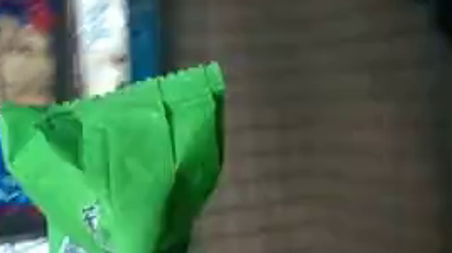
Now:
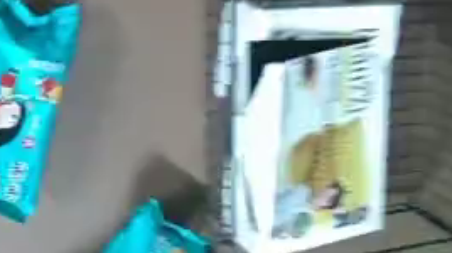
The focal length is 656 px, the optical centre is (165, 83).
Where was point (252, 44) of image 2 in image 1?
out of view
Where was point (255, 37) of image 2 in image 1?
out of view
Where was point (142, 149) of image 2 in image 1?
out of view
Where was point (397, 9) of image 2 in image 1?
[64, 241]
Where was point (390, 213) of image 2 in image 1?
out of view
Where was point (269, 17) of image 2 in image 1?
out of view
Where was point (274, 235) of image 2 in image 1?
out of view
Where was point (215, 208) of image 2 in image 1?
out of view
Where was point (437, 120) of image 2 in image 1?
out of view
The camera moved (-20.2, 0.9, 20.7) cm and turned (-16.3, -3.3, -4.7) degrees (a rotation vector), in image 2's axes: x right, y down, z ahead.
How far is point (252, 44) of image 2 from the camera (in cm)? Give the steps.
In image 1: out of view, so can't triangulate
Estimated depth ≈ 38.0 cm
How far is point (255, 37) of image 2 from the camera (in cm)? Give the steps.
In image 1: out of view, so can't triangulate
Estimated depth ≈ 38.0 cm
